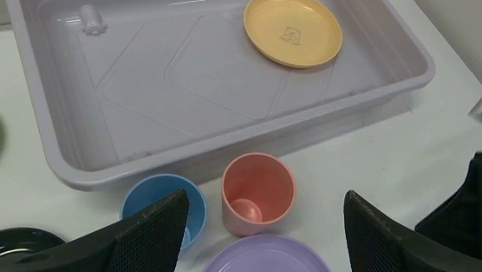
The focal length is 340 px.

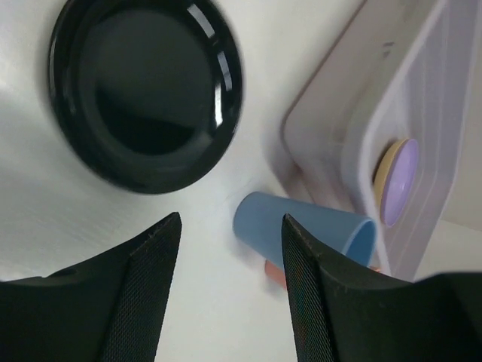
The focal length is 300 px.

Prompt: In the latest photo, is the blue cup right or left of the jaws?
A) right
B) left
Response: A)

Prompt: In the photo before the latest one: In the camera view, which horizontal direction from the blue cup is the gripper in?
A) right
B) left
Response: A)

